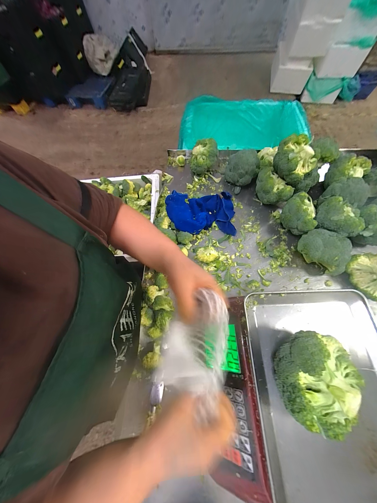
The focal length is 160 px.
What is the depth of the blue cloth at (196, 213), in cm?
54.5
